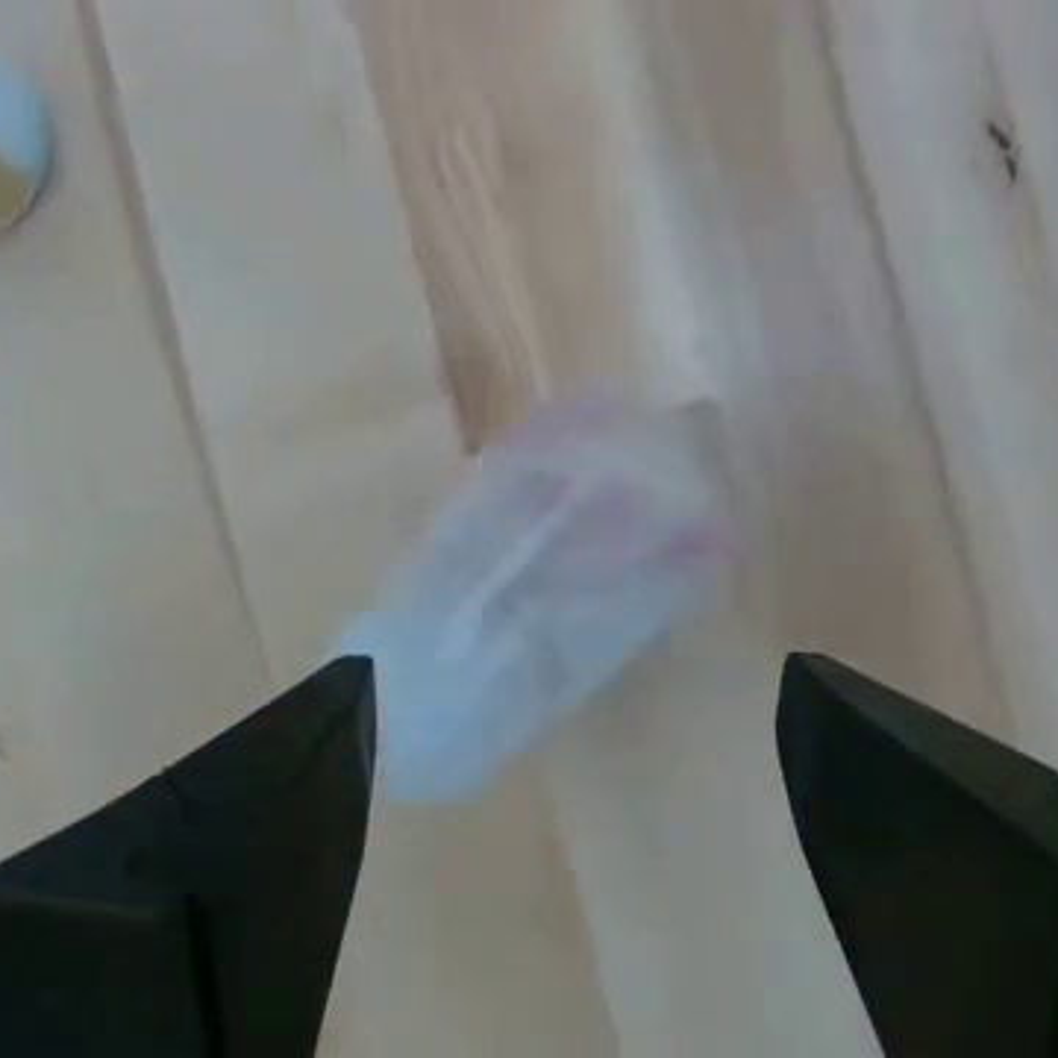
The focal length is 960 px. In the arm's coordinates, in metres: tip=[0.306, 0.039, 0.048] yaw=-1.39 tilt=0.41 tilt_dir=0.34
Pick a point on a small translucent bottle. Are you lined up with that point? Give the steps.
Small translucent bottle: at (542, 592)
Where the gripper would land: (573, 664)
Gap right in the picture ≈ -0.005 m
Gap up in the picture ≈ 0.012 m
Picture right, in the arm's axes = (cos(yaw), sin(yaw)) = (cos(-1.39), sin(-1.39)) = (0.180, -0.984)
Picture up, in the arm's axes = (-sin(yaw), cos(yaw)) = (0.984, 0.180)
Move = gap right × picture right + gap up × picture up = -0.005 × (0.180, -0.984) + 0.012 × (0.984, 0.180) = (0.011, 0.007) m
Goal = tip + move = (0.306, 0.039) + (0.011, 0.007) = (0.317, 0.046) m
Distance to move = √(0.011² + 0.007²) = 0.013 m
Lined up (within 0.02 m)? 0.013 < 0.02, so yes
